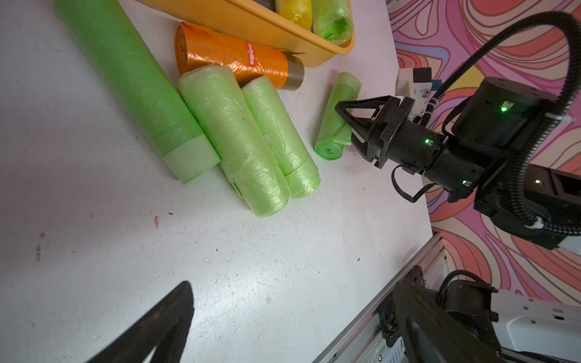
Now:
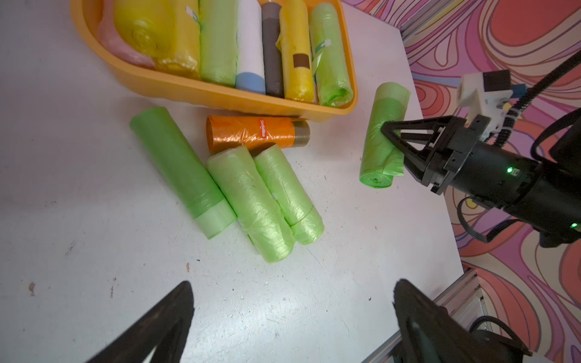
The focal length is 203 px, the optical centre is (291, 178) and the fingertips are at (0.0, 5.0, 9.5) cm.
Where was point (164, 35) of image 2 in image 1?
out of view
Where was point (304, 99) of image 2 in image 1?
[301, 24]
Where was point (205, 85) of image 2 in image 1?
out of view
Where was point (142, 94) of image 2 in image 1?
out of view
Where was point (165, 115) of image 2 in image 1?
[116, 2]
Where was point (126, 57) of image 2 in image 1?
out of view
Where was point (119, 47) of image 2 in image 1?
out of view
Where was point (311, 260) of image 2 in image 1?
[303, 219]
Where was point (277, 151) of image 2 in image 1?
[269, 84]
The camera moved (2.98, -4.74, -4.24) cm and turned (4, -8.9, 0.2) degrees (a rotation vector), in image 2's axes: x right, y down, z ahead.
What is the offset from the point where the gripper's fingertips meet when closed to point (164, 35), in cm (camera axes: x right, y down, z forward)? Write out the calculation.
Same point in image 1: out of view, so can't triangulate
Depth ~ 19.7 cm
Right of the camera ~ -12.4 cm
Down from the camera ~ -13.0 cm
Offset = (right, down, depth) - fingertips = (-12.4, -13.0, 19.7) - (0.0, 5.0, 9.5) = (-12.4, -18.0, 10.2) cm
If I closed now, would that point be between the fingertips? no
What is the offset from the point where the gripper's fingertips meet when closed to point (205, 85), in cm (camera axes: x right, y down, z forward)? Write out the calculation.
Same point in image 1: out of view, so can't triangulate
Depth ~ 21.4 cm
Right of the camera ~ -9.1 cm
Down from the camera ~ -9.2 cm
Offset = (right, down, depth) - fingertips = (-9.1, -9.2, 21.4) - (0.0, 5.0, 9.5) = (-9.1, -14.2, 11.9) cm
If I closed now, would that point be between the fingertips? no
